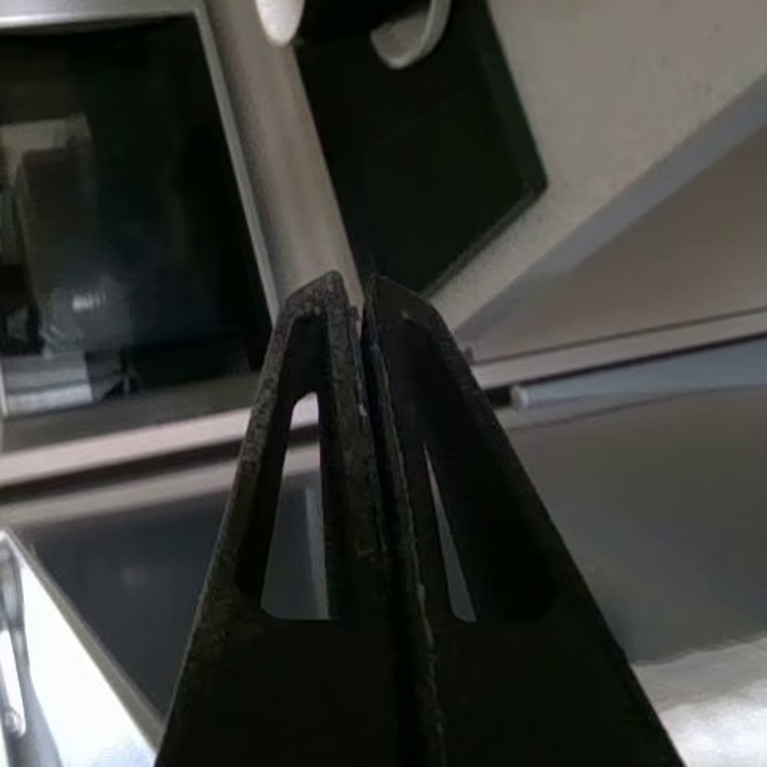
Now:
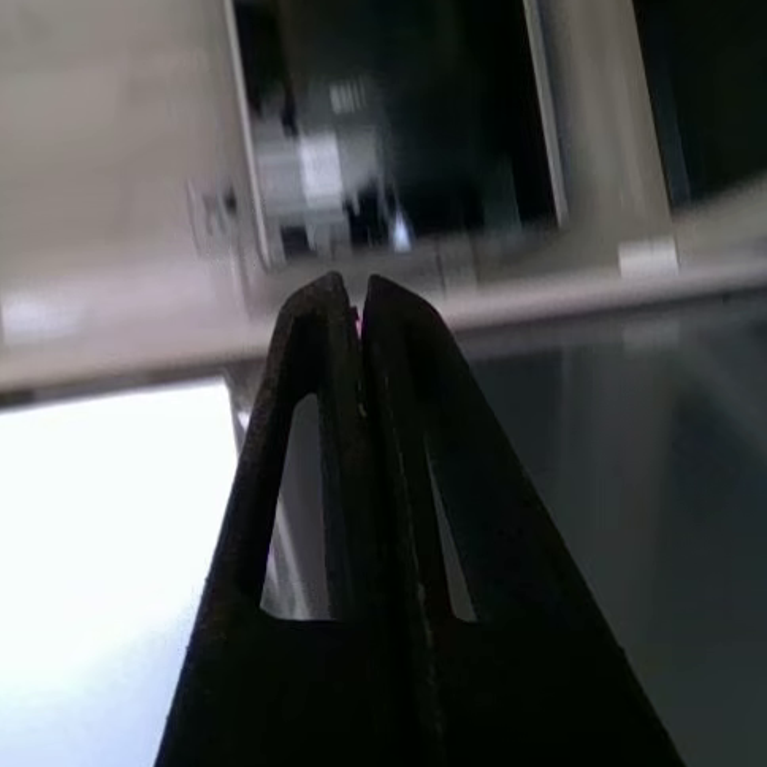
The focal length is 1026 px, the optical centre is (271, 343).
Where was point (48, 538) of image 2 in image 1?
out of view
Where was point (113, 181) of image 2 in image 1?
out of view
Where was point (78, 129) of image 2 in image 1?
out of view
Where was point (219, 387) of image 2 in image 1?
out of view
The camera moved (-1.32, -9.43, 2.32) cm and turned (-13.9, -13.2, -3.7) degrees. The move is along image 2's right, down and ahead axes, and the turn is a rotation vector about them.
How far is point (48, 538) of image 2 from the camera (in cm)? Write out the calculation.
Match in image 1: out of view, so can't triangulate
Estimated depth ≈ 62.3 cm
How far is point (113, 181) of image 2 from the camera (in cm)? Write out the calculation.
Match in image 1: out of view, so can't triangulate
Estimated depth ≈ 133.8 cm
